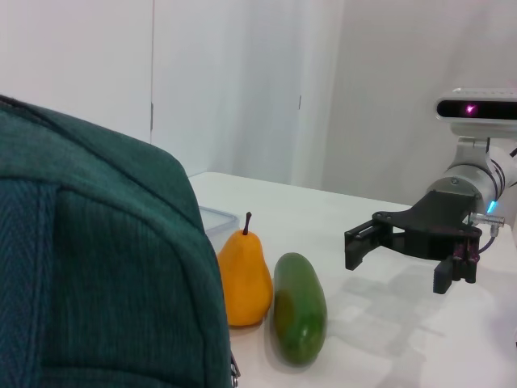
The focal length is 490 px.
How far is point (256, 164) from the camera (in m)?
1.173
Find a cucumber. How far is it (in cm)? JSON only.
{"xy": [300, 306], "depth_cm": 42.1}
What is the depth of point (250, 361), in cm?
39.6
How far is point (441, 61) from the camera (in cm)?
141.1
